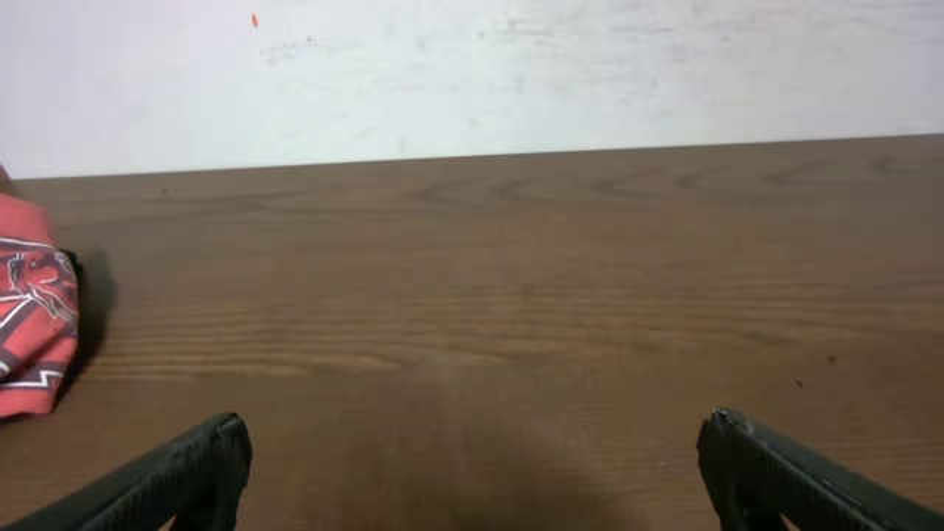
<question>Quick one: lateral offset from the jaws to the red cloth at (37, 275) (meters)? Return JSON. Count left as positive.</question>
<answer>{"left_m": 0.300}</answer>
<question>What's the along-axis gap between the gripper tips and the red cloth at (37, 275) (meters)? Return JSON.</question>
<answer>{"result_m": 0.217}</answer>
